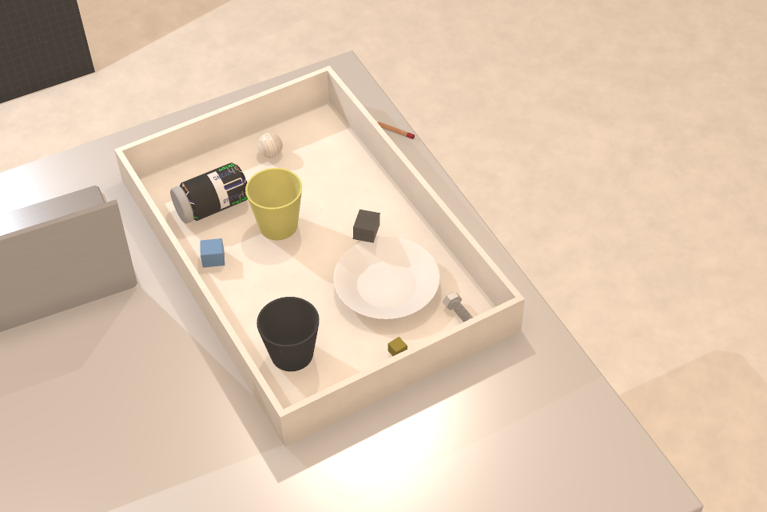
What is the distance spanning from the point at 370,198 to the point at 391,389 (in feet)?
1.263

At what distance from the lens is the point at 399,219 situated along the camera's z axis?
1.998m

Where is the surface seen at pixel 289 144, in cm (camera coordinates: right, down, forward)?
(-16.1, -19.2, 211.4)

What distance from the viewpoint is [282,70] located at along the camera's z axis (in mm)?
3261

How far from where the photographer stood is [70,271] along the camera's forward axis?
1.818m

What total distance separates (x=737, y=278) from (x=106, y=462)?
5.283 ft

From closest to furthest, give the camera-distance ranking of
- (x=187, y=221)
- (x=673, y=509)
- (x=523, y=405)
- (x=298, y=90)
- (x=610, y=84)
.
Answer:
1. (x=673, y=509)
2. (x=523, y=405)
3. (x=187, y=221)
4. (x=298, y=90)
5. (x=610, y=84)

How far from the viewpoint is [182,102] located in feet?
10.462

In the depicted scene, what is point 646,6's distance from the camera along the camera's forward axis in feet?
11.192

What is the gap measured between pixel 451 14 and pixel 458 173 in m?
0.608

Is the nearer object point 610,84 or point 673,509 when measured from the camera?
point 673,509

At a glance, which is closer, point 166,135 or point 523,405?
point 523,405

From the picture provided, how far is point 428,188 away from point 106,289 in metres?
0.524

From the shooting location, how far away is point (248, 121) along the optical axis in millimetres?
2113

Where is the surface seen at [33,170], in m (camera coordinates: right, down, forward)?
(-0.594, -0.144, 2.088)

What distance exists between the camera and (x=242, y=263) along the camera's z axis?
6.375ft

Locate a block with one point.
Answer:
[212,253]

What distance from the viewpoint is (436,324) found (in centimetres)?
185.9

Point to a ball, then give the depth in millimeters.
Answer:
[270,145], 2062 millimeters
